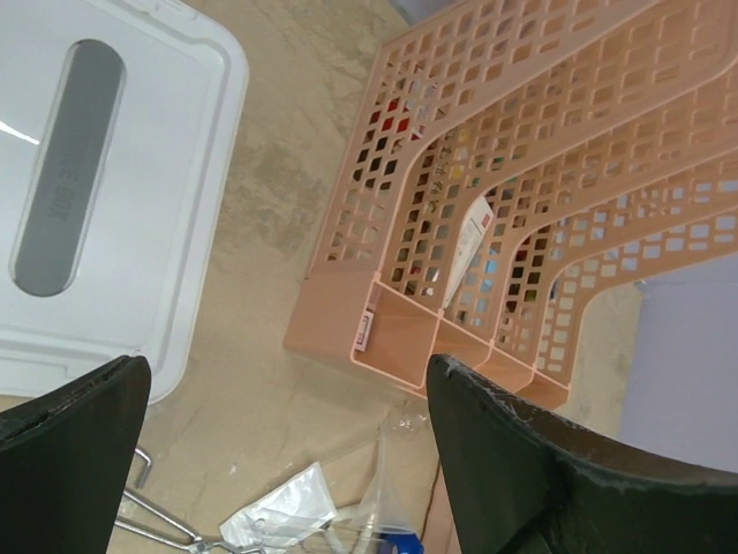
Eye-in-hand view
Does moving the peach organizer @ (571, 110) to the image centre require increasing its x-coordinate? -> no
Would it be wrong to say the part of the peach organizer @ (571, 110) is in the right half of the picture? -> no
